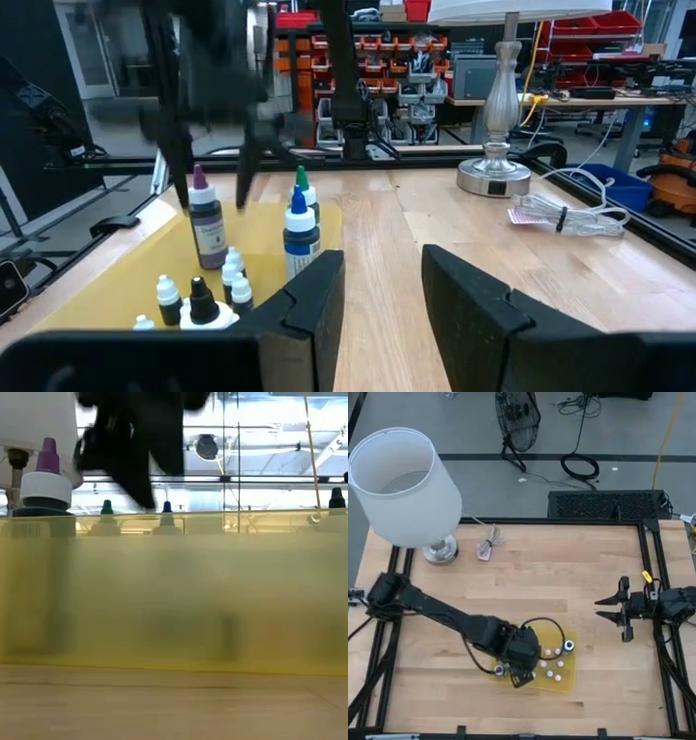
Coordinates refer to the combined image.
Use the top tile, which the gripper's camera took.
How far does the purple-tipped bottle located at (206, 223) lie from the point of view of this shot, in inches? 14.9 in
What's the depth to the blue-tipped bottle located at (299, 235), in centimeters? 27.8 cm
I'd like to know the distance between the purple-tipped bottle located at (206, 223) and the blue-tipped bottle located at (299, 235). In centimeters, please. 15.3 cm
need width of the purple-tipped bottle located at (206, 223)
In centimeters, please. 3.2 cm
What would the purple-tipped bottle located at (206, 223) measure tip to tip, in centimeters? 11.9 cm
